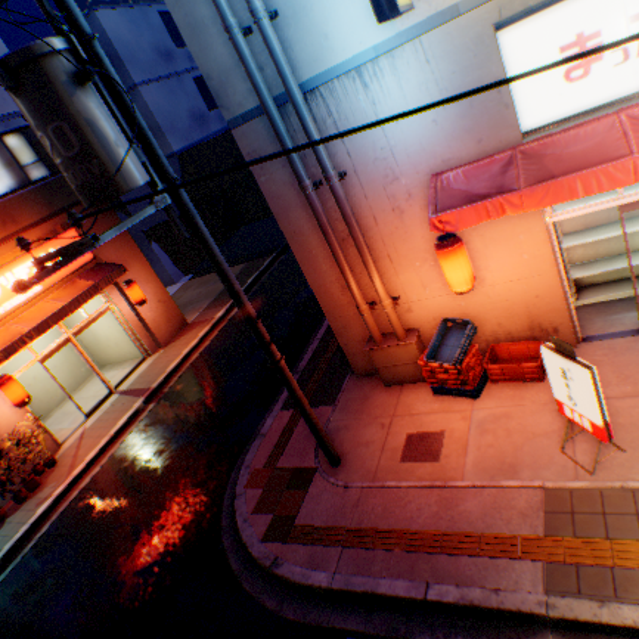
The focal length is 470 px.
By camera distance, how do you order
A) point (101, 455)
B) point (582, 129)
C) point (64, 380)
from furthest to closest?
point (64, 380) > point (101, 455) > point (582, 129)

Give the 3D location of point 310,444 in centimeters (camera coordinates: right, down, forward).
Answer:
(-16, 244, 927)

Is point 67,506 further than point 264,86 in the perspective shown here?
Yes

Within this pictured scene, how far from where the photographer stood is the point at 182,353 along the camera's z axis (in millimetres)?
16438

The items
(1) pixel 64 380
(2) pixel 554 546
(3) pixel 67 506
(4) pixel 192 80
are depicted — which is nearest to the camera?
(2) pixel 554 546

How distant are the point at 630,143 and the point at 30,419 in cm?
1524

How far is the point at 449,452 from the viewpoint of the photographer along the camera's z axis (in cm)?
759

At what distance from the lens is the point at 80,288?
49.5 feet

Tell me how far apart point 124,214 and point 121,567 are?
63.2ft

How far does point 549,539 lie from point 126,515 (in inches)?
334

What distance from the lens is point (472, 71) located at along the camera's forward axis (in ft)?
21.1

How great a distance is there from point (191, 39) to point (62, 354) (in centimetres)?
1405

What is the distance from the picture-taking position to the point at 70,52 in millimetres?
4899

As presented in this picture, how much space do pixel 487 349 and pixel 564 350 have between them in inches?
115

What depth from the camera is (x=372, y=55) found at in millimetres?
6735

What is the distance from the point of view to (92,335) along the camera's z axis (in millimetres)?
18201

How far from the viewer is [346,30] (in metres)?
6.67

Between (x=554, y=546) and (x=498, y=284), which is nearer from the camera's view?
(x=554, y=546)

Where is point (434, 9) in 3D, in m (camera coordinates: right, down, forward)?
(1.54, -4.13, 6.16)

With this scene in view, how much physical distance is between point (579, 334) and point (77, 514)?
11.5 m

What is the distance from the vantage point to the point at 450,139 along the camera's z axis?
276 inches

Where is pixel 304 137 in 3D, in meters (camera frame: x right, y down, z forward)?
(-0.24, -3.03, 7.80)

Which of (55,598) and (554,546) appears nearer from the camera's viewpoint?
(554,546)
